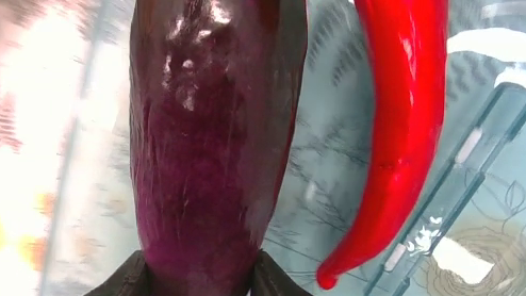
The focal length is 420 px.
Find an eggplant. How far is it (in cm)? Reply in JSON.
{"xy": [218, 32], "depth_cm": 8.8}
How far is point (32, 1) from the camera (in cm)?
21.9
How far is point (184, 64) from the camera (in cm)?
9.1
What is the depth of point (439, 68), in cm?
13.0
